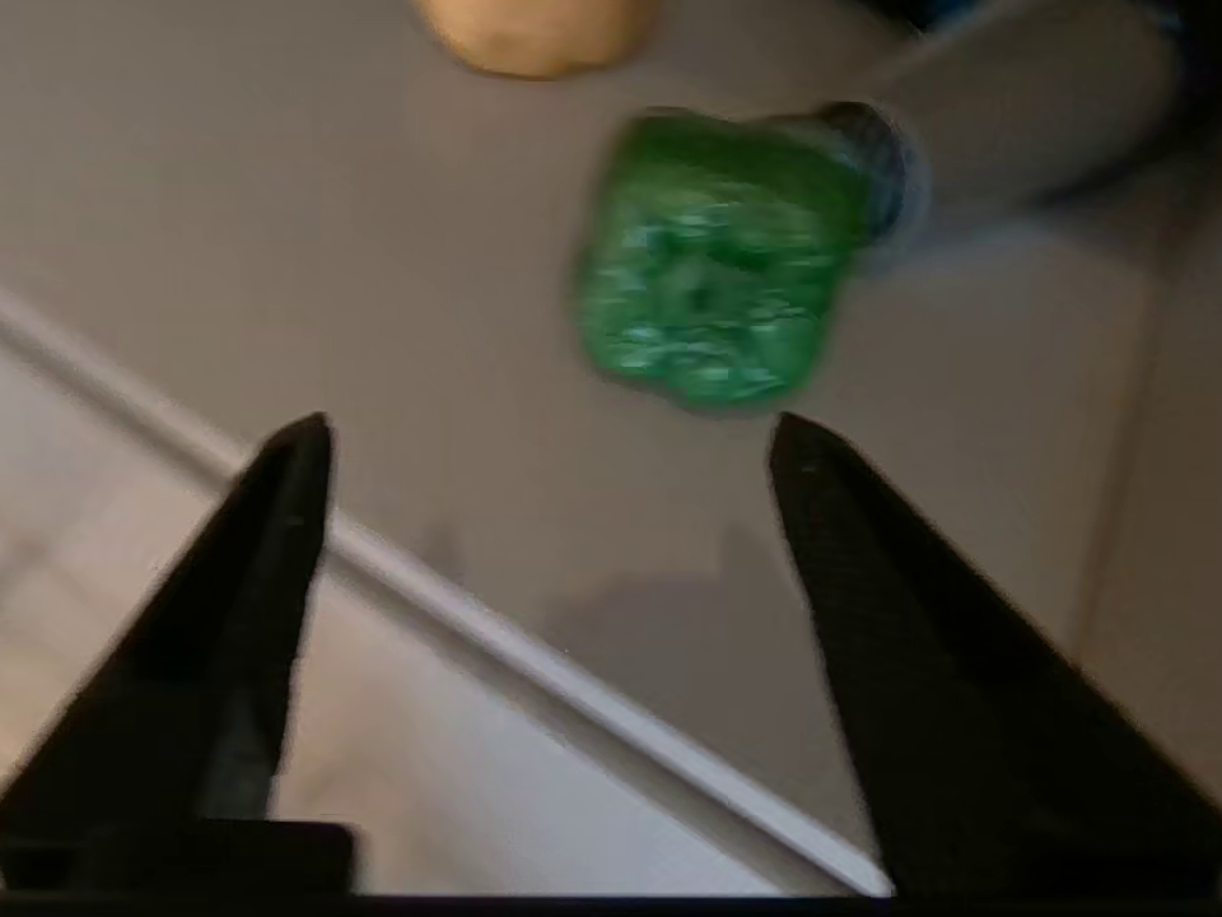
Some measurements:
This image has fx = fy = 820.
- Planning a pinch grasp on the bell pepper @ (713, 260): how wide is it?
1. 0.070 m 2. 0.039 m
- 1
- What depth would a depth sensor at the camera report for the bell pepper @ (713, 260)?
1. 0.217 m 2. 0.135 m
- 1
